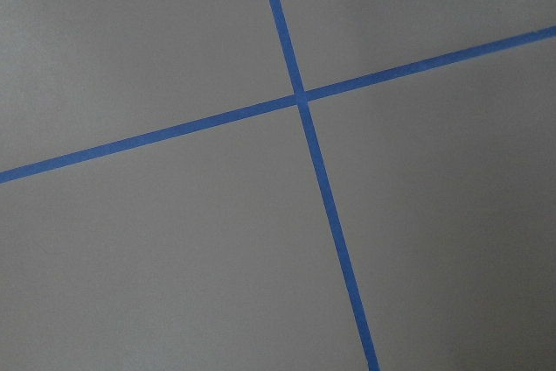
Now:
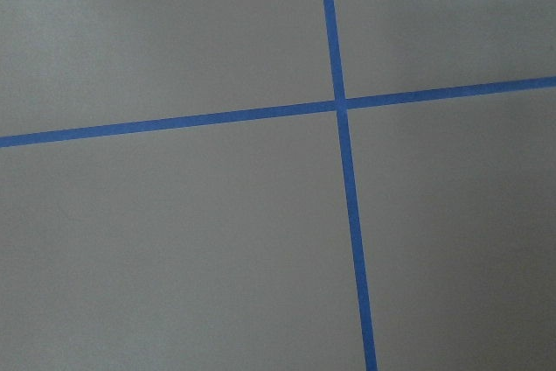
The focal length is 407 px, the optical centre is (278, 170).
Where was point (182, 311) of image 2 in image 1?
[175, 326]
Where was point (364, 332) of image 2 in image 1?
[356, 318]
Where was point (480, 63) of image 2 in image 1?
[432, 36]
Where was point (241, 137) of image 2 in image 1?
[207, 145]
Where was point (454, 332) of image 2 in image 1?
[443, 304]
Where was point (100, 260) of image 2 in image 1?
[86, 289]
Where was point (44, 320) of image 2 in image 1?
[39, 357]
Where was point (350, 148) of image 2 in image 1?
[316, 140]
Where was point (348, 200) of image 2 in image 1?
[322, 192]
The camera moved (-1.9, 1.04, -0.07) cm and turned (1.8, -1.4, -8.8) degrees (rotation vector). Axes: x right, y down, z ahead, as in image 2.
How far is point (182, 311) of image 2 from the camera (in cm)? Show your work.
Same point in image 1: (175, 326)
Lens distortion: small
Without the rotation = (175, 326) rotated by (-1.8, 1.4, 8.8) degrees = (161, 323)
Parallax in x = 161 - 182 = -21 px
Pixels from centre = 161 - 278 = -117 px
Depth = (focal length · move right - pixels from centre · move ahead) / parallax = (407 · (-1.9) - (-117) · (-0.07)) / (-21) = (-773.3 - 8.19) / (-21) = -781.49 / (-21) = 37.2 cm
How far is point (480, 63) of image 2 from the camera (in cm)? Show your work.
Same point in image 1: (432, 36)
Lens distortion: small
Without the rotation = (432, 36) rotated by (-1.8, 1.4, 8.8) degrees = (460, 75)
Parallax in x = 460 - 480 = -20 px
Pixels from centre = 460 - 278 = 182 px
Depth = (focal length · move right - pixels from centre · move ahead) / parallax = (407 · (-1.9) - 182 · (-0.07)) / (-20) = (-773.3 - (-12.74)) / (-20) = -760.56 / (-20) = 38.0 cm
